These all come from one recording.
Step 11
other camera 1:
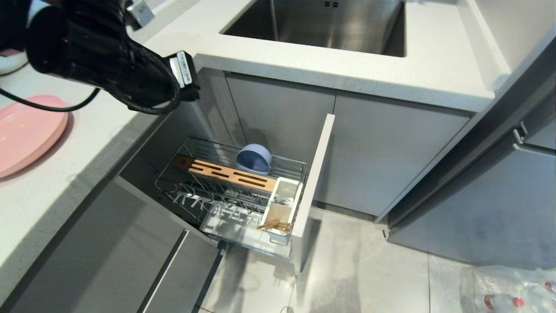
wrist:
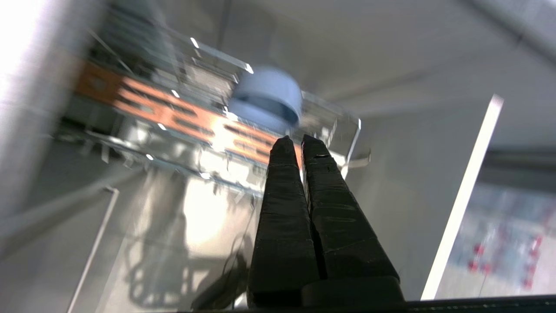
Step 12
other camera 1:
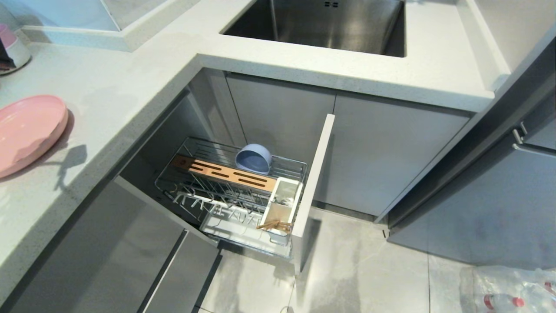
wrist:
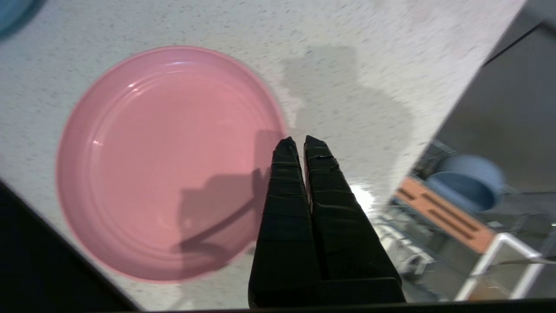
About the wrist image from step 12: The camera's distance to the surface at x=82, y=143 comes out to 10.0 inches.
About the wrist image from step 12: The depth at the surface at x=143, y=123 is 10.5 inches.
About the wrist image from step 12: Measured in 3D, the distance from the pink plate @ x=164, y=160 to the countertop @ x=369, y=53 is 8.7 inches.
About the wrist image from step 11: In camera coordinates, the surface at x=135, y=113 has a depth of 16.6 inches.
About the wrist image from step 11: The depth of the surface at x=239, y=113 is 18.2 inches.
